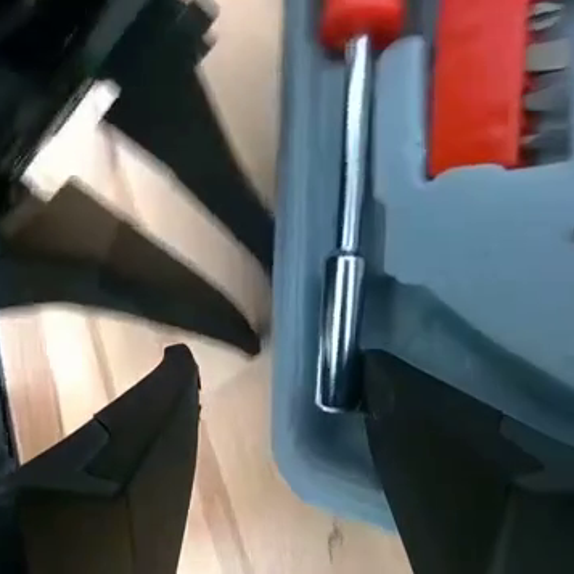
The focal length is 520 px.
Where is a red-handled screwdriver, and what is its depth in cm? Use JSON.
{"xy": [359, 21], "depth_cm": 10.8}
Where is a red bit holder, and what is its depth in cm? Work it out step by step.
Position in the image: (476, 118)
Edges: (433, 83), (525, 88)
Span in pixels = sqrt((525 - 433)^2 + (88 - 83)^2) = 92 px
Actual span ≈ 1.6 cm
Distance from the camera = focal length * actual span / span in pixels = 520 * 1.6 / 92 = 9.0 cm
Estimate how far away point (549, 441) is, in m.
0.067
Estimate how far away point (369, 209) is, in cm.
11.1
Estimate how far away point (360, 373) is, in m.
0.107
